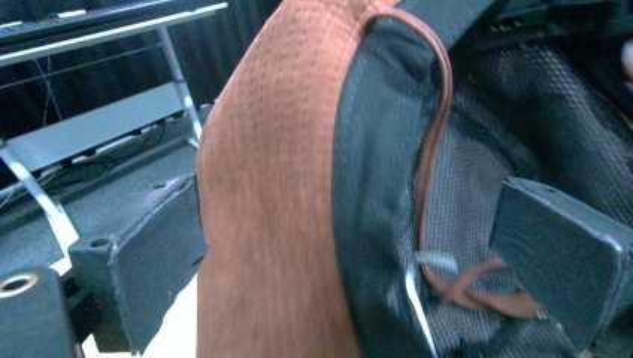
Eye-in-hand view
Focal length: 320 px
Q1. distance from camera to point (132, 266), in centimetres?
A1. Somewhere near 6.7 cm.

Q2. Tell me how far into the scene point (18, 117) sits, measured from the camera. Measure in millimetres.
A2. Looks like 1431 mm.

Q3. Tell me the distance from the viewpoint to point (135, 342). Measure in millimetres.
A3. Depth: 67 mm.

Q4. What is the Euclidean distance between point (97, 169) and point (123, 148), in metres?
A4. ~0.191 m

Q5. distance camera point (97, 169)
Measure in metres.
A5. I'd say 1.766 m.

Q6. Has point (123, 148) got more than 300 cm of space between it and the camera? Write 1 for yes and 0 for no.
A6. 0

